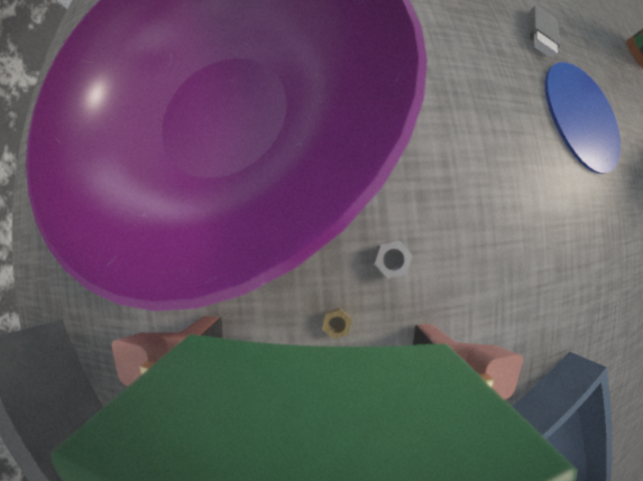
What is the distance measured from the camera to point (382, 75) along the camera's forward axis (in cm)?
10.3

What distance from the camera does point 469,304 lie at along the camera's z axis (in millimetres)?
136

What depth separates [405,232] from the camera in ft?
0.451

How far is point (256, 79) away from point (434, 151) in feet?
0.346

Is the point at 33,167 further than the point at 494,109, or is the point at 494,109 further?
the point at 494,109

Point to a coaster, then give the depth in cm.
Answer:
(582, 117), 13.1 cm

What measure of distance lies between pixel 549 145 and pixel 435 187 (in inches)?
3.73

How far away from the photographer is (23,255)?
145 mm

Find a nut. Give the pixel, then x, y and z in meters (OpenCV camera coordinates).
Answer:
(338,331), at (0.008, 0.044, 0.134)

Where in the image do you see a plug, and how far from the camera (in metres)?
[543, 30], 0.124 metres

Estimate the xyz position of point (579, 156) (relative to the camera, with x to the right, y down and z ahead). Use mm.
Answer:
(175, -56, 131)

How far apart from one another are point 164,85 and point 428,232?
17.5 centimetres

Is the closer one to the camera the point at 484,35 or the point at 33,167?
the point at 33,167

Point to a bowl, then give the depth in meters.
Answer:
(220,126), 0.137 meters

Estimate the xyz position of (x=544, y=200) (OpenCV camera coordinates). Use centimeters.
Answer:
(13.6, -2.4, 13.5)

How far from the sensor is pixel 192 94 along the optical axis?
5.44 inches

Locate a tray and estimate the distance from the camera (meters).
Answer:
(559, 405), 0.104 meters

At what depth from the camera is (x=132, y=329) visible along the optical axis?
141mm

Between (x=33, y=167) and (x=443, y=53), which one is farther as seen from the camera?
(x=443, y=53)

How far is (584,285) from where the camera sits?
0.437 ft

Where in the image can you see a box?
(57, 385)

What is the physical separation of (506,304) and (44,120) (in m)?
0.272

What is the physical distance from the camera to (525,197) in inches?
5.35
